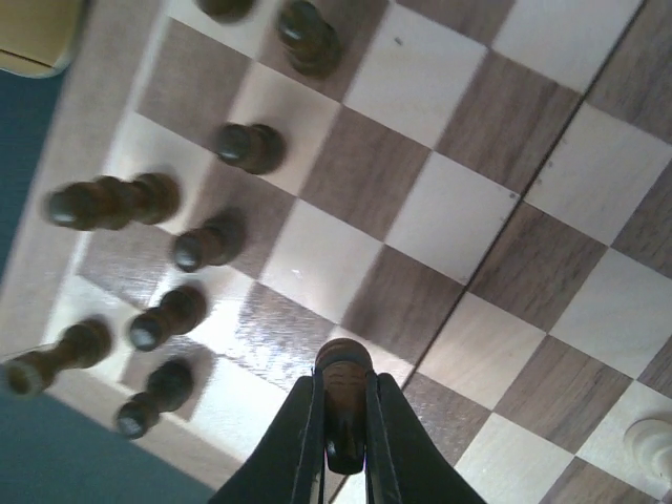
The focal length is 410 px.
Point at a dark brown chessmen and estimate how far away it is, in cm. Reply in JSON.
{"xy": [108, 202], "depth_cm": 10.3}
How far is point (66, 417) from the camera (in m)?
0.186
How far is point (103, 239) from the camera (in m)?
0.140
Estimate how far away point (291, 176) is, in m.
0.126
